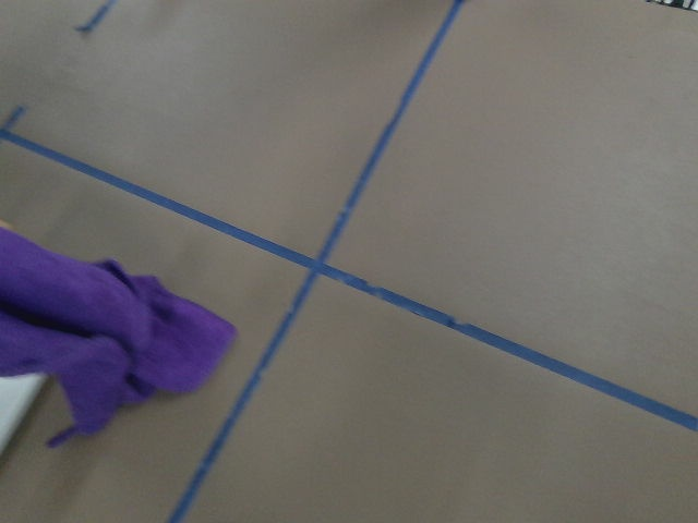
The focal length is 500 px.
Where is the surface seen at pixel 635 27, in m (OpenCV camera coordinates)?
(0.291, -0.237, 0.513)

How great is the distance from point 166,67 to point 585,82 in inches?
17.49

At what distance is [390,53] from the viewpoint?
0.54 meters

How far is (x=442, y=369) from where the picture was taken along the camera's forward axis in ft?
1.34

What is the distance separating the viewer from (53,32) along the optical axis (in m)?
0.61

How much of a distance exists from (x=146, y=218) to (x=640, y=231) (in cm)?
45.2

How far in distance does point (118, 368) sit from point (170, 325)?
5.5 centimetres

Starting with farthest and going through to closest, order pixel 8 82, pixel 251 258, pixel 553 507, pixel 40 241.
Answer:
pixel 8 82 → pixel 40 241 → pixel 251 258 → pixel 553 507

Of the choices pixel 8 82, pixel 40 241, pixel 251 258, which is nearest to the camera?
pixel 251 258

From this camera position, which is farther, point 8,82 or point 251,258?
point 8,82

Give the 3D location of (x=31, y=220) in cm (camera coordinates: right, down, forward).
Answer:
(-32.1, -3.9, 50.6)

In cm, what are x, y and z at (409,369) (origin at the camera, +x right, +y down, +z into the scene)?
(4.8, 9.0, 41.0)

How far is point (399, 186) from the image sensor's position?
1.556 ft

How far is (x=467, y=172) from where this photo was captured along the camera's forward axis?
472mm

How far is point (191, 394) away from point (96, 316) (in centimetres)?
10.6

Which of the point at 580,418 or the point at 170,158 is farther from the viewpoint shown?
the point at 170,158

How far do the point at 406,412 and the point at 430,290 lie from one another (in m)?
0.10

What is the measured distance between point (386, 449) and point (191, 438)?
0.518 feet

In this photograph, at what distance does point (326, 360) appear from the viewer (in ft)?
1.38

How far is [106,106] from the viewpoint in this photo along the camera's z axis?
55.2 centimetres

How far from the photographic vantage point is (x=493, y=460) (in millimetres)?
378

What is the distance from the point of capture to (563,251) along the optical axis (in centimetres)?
43.3

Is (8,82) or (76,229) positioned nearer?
(76,229)
